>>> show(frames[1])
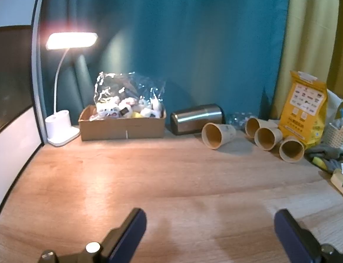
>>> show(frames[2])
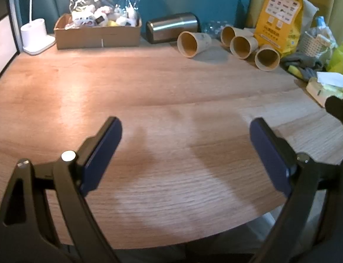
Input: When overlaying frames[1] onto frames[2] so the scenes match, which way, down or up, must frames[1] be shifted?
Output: up
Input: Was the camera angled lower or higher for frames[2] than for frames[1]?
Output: lower
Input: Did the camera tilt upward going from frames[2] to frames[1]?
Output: yes
